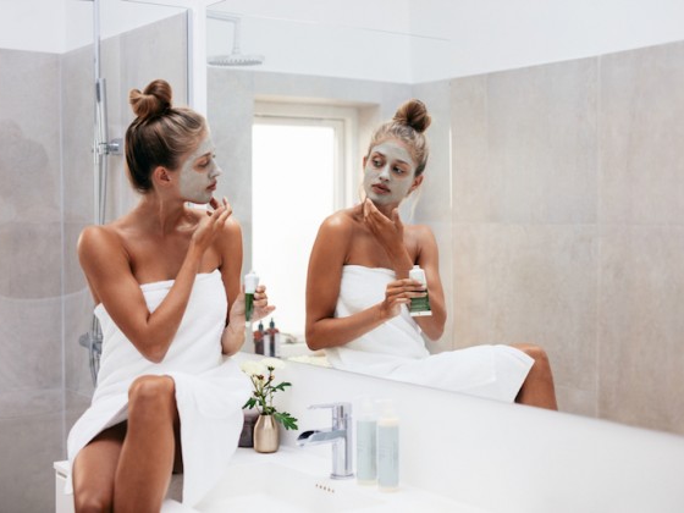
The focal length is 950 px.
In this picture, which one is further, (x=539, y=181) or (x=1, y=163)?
(x=1, y=163)

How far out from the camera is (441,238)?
6.13ft

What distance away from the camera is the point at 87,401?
9.16 ft

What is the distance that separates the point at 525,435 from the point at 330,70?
0.93 m

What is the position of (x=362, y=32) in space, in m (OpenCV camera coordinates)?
(0.04, -0.49, 2.08)

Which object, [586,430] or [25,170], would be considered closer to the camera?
[586,430]

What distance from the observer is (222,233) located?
232 cm

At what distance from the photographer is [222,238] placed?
2.32 metres

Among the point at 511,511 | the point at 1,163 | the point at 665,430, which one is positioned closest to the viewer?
the point at 665,430

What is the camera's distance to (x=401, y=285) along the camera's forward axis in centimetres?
197

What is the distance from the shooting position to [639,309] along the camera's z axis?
4.92ft

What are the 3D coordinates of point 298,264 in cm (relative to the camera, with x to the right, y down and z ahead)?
(-11, 2, 231)

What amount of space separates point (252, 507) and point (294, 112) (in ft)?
2.98

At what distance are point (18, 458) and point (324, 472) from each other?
3.71ft

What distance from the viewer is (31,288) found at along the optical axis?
275 cm

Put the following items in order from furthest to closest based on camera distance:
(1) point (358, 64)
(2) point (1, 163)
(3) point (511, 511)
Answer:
(2) point (1, 163) → (1) point (358, 64) → (3) point (511, 511)

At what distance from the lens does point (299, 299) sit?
7.56 feet

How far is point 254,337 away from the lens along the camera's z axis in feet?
8.15

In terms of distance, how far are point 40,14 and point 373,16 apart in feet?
3.80

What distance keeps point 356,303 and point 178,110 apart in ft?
2.03

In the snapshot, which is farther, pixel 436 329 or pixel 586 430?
pixel 436 329

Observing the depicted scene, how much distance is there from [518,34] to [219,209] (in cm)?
88

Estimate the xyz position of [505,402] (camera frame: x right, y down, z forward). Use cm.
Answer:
(30, 27, 177)
